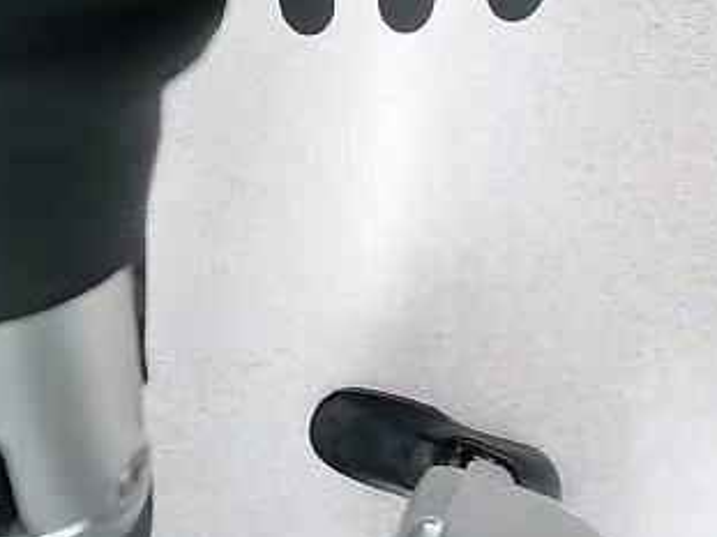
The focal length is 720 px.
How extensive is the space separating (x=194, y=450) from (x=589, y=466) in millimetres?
295

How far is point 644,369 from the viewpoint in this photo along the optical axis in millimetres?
553

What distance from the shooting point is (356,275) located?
1.874 feet

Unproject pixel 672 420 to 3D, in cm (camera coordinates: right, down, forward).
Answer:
(22.2, 10.6, 55.1)

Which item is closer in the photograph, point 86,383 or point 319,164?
point 86,383

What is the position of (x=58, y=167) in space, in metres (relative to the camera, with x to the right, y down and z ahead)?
(-0.026, -0.009, 0.060)

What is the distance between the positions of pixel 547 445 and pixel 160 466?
0.296 m

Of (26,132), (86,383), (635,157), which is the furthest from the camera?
(635,157)

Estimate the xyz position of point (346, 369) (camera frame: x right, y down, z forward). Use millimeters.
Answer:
(-10, 77, 570)

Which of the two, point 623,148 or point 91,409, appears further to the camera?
point 623,148

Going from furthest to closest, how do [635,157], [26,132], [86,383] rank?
[635,157] > [86,383] > [26,132]

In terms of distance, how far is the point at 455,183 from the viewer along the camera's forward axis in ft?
1.855

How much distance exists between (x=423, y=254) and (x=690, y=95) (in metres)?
0.230

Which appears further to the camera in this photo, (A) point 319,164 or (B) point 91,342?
(A) point 319,164

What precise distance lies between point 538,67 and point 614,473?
0.994 feet

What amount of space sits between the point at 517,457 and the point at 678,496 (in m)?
0.119

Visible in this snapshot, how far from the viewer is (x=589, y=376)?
0.556 meters

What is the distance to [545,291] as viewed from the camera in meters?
0.559

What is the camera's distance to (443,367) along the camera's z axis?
1.851 feet

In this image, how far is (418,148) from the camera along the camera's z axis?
0.568 meters

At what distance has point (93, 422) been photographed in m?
0.081

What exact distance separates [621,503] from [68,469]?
0.538 metres

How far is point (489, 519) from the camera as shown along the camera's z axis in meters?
0.374
